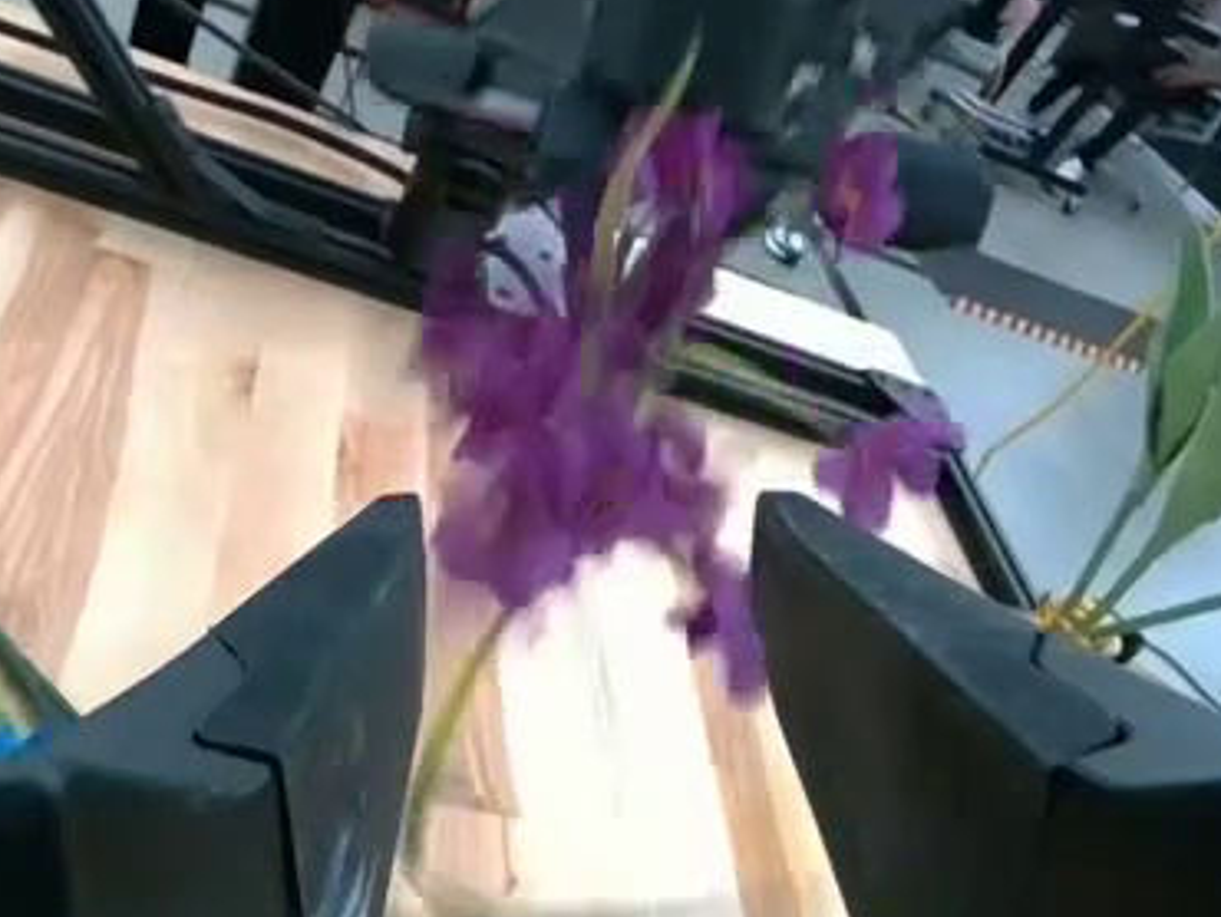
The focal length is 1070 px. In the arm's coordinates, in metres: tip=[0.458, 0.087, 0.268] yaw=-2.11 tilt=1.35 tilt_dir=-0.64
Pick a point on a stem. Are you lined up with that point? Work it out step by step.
Stem: at (457, 704)
Where the gripper would land if it went straight down: below the picture
Offset right in the picture ≈ 0.083 m
Offset up in the picture ≈ 0.189 m
Picture right, in the arm's axes = (cos(yaw), sin(yaw)) = (cos(-2.11), sin(-2.11)) = (-0.513, -0.858)
Picture up, in the arm's axes = (-sin(yaw), cos(yaw)) = (0.858, -0.513)
Move = offset right × picture right + offset up × picture up = 0.083 × (-0.513, -0.858) + 0.189 × (0.858, -0.513) = (0.120, -0.168) m
New position = tip + move = (0.458, 0.087) + (0.120, -0.168) = (0.578, -0.081) m
Length of the move = √(0.120² + (-0.168)²) = 0.206 m
Lined up (within 0.02 m)? 0.206 ≥ 0.02, so no
